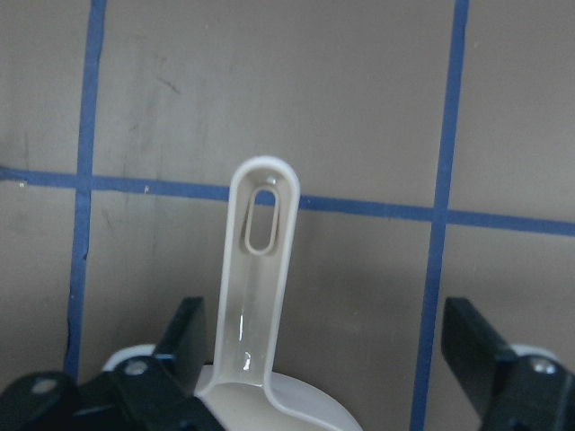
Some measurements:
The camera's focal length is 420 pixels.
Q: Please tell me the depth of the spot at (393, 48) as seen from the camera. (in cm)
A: Roughly 27 cm from the viewpoint.
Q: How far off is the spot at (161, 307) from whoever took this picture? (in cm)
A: The spot at (161, 307) sits about 27 cm away.
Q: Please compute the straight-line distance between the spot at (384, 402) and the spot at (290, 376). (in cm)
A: About 6 cm.
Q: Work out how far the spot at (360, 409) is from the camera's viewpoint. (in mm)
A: Estimated at 272 mm.
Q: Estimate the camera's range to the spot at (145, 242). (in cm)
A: Maybe 27 cm.
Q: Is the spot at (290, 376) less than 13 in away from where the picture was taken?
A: yep
